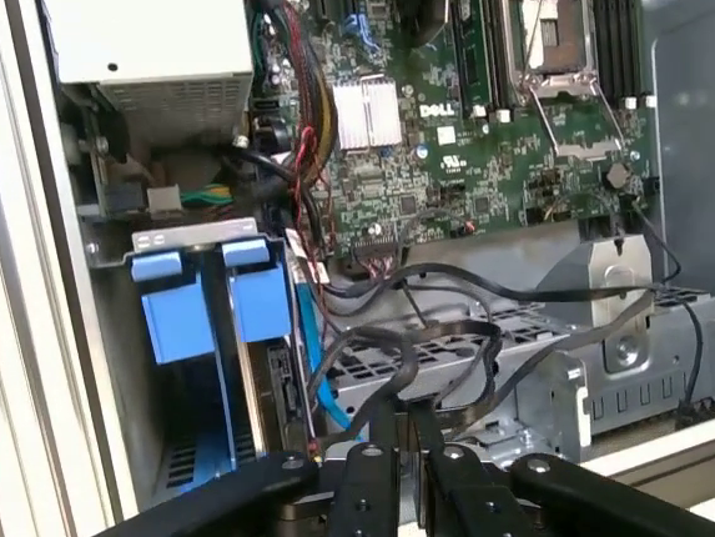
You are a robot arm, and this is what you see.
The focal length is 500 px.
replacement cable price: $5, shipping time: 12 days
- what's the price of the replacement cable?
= $5
- How far off is the surface at (443, 366) from whoever took this picture? [centimetres]
= 28.1
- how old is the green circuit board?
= can't tell its age just from the photo.
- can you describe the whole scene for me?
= a black gripper is reaching into an open metal computer case with lots of loose black cables in front of it. there's a green dell circuit board at the top, and two blue plastic tabs on the left below a pale metal box. a bright blue cable runs down near the middle.
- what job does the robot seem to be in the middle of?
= handling cables inside an open computer
- Tell me the depth offset from the surface at (519, 357) to the green motherboard at (461, 150). [centimetres]
= 7.1
- Check if the perforated metal cage at (535, 403) is closer to camera than the spot at (150, 19). (yes/no)
= no
- please estimate depth for the surface at (246, 317)
[centimetres]
= 18.9
